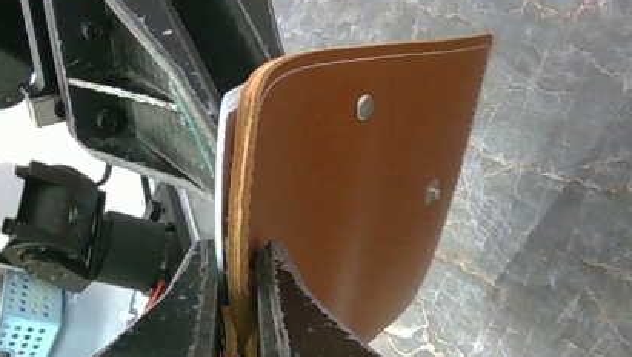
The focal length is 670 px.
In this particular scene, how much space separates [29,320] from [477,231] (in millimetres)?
722

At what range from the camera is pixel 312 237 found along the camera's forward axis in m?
0.147

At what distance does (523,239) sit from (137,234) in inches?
14.47

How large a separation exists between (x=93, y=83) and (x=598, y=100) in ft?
0.593

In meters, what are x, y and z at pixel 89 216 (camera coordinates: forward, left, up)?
(0.523, 0.184, -0.030)

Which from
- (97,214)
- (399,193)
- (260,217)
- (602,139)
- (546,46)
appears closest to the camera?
(260,217)

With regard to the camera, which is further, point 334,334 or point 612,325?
point 612,325

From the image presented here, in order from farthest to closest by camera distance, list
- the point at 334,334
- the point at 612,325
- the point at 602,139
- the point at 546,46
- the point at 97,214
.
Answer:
the point at 97,214, the point at 546,46, the point at 602,139, the point at 612,325, the point at 334,334

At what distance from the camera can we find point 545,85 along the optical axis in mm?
279

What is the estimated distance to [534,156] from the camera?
0.274 meters

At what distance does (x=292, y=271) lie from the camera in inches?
4.80

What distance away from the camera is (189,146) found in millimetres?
179

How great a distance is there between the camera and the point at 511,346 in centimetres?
25.7

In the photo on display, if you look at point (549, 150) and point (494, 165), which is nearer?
point (549, 150)

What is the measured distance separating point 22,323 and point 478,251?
0.722 m

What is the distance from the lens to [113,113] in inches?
7.99

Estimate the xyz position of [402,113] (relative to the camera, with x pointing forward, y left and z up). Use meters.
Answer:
(0.157, -0.019, 0.015)

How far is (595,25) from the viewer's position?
0.266 metres

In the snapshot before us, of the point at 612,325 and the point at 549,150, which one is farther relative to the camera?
the point at 549,150

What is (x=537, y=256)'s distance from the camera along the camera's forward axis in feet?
0.851

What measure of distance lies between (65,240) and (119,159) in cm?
32.7

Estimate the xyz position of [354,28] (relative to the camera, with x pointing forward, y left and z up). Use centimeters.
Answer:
(42.5, -2.3, 9.5)
